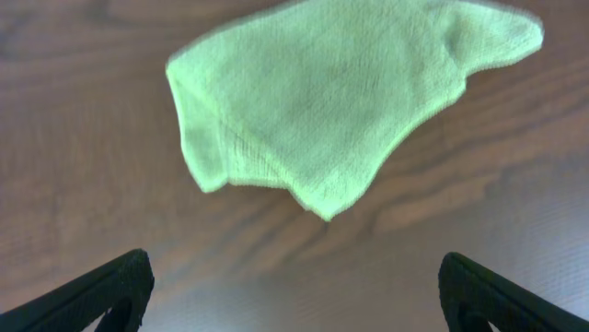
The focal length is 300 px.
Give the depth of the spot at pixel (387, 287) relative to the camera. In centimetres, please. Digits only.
23.9
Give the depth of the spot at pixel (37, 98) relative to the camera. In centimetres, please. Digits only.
26.4
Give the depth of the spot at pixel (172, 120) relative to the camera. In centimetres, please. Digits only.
26.1
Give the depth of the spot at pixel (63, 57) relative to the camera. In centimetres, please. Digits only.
27.0
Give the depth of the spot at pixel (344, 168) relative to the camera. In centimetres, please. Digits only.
22.5
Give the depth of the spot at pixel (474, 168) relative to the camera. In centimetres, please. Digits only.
25.4
